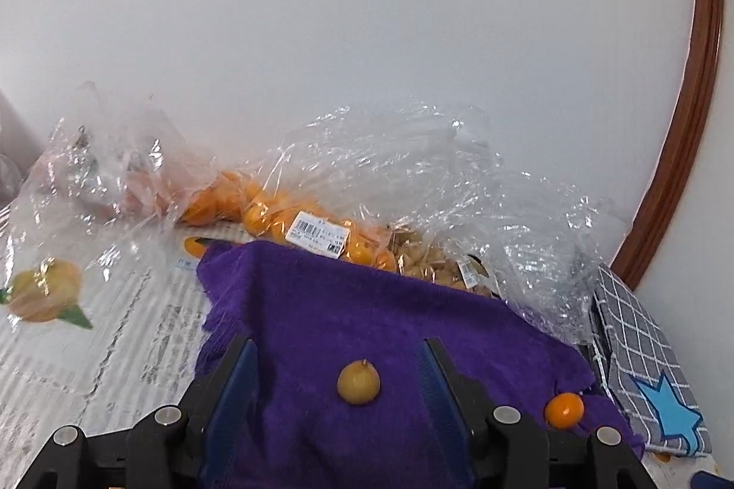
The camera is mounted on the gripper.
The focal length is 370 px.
[INFO] camera proximity the purple towel vs the small orange at (565, 411): the purple towel
[INFO] the small round tan fruit at (357, 384) grasp width: 3 cm
[INFO] camera-to-small round tan fruit at (357, 384) distance: 21 cm
